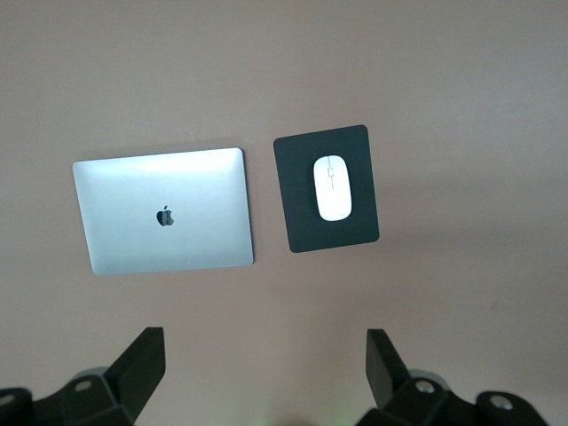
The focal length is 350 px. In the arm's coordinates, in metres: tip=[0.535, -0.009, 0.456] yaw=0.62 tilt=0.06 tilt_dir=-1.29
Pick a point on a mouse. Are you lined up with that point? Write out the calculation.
Mouse: at (333, 187)
Where the gripper would land: (286, 213)
Offset right in the image: about 0.080 m
Offset up in the image: about 0.047 m
Image right, in the arm's axes = (cos(yaw), sin(yaw)) = (cos(0.62), sin(0.62)) = (0.814, 0.581)
Image up, in the arm's axes = (-sin(yaw), cos(yaw)) = (-0.581, 0.814)
Move = offset right * image right + offset up * image up = 0.080 * (0.814, 0.581) + 0.047 * (-0.581, 0.814) = (0.038, 0.085) m
New position = tip + move = (0.535, -0.009) + (0.038, 0.085) = (0.573, 0.076) m
Distance to move = sqrt(0.038^2 + 0.085^2) = 0.093 m
Lined up (within 0.02 m)? 0.093 >= 0.02, so no
